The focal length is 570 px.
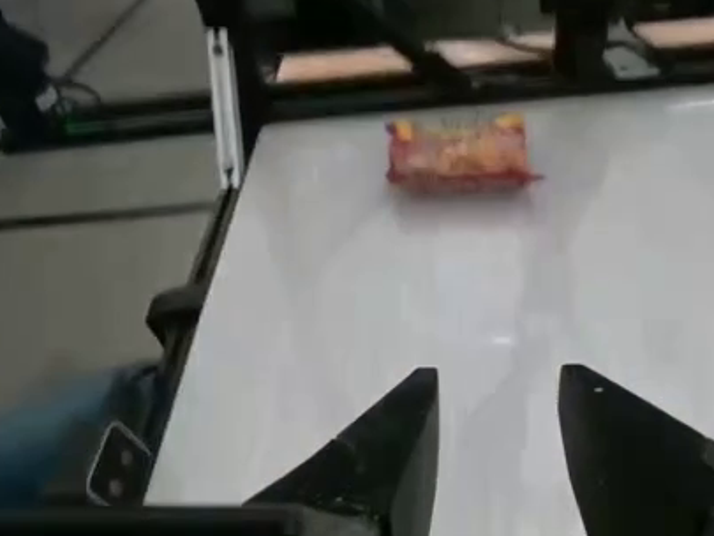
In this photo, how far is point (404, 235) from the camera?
47.1 centimetres

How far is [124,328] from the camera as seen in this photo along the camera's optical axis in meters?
1.668

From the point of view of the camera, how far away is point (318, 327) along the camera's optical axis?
0.409 meters

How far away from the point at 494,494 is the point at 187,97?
573mm

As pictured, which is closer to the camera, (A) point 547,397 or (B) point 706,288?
(A) point 547,397

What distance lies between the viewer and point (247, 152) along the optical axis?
0.610 m

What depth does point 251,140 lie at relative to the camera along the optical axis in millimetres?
625

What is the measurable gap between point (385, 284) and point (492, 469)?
16.7cm

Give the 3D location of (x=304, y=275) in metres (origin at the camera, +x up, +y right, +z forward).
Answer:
(-0.007, -0.039, 0.452)

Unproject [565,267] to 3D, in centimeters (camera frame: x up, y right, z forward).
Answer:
(0.1, 15.6, 41.3)

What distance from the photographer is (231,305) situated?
1.439ft

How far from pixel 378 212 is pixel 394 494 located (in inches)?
17.52

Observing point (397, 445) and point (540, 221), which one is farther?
point (540, 221)

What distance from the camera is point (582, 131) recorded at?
546 millimetres

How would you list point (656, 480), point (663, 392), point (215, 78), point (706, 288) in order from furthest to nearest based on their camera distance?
point (215, 78), point (706, 288), point (663, 392), point (656, 480)

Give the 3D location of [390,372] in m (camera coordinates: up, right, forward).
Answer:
(-0.068, 0.022, 0.369)

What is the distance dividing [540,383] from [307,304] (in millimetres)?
178

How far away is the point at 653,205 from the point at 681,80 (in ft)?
0.725

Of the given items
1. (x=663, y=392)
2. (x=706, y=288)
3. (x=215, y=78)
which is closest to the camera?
(x=663, y=392)

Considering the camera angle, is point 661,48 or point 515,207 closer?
point 515,207

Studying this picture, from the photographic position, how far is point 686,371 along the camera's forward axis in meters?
0.330

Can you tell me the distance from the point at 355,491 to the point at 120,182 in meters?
2.401

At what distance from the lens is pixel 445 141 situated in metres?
0.504
